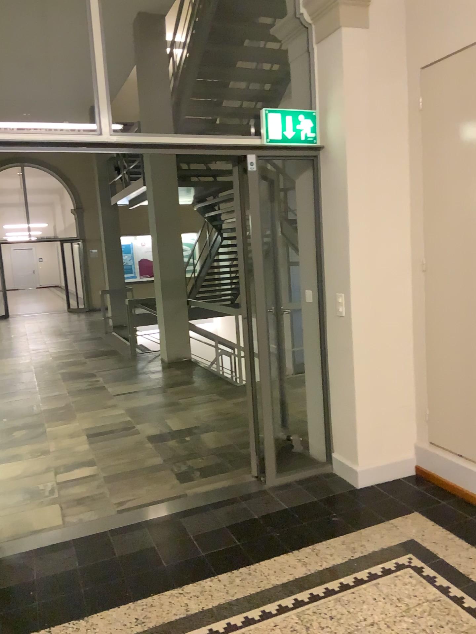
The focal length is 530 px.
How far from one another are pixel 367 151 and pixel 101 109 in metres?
1.55

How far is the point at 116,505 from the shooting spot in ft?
10.7

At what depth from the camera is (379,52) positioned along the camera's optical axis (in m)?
3.12

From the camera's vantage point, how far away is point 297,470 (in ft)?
11.8

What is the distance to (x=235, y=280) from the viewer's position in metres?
3.45

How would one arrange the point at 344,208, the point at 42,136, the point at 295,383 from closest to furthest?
the point at 42,136
the point at 344,208
the point at 295,383

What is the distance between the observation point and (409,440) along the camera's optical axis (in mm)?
3467

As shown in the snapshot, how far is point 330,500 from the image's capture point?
315cm

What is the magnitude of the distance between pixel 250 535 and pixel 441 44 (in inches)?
114

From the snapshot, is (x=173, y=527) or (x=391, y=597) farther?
(x=173, y=527)

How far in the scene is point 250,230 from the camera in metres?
3.27

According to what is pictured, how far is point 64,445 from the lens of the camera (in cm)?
434

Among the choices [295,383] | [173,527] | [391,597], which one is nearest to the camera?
[391,597]

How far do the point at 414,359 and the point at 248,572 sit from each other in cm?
169

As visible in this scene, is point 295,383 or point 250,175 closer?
point 250,175

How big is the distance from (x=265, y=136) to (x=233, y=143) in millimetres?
211

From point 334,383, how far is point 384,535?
39.4 inches

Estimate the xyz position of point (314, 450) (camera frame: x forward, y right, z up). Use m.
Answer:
(3.71, 0.55, -0.99)

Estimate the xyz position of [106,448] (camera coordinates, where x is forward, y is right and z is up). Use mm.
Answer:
(4223, -1046, -1110)

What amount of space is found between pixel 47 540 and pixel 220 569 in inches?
40.6

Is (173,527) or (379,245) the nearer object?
(173,527)

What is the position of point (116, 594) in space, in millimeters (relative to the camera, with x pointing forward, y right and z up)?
(2400, -549, -1298)

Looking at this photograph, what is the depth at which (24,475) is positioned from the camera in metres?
3.82
